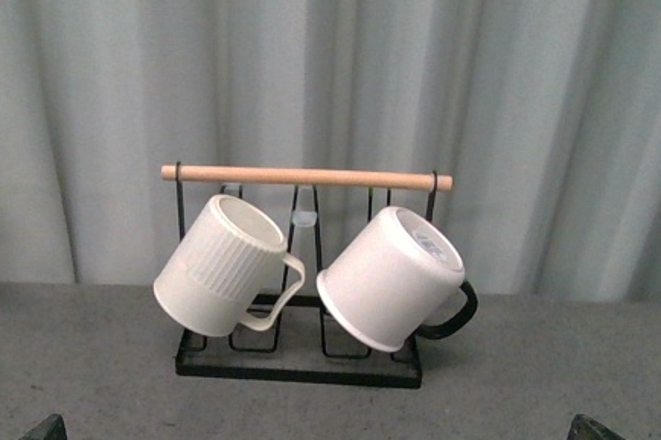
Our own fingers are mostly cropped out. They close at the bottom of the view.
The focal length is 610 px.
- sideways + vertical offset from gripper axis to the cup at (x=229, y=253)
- Move the gripper 3 cm to the left and 14 cm down.
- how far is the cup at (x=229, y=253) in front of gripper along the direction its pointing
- 36 cm forward.
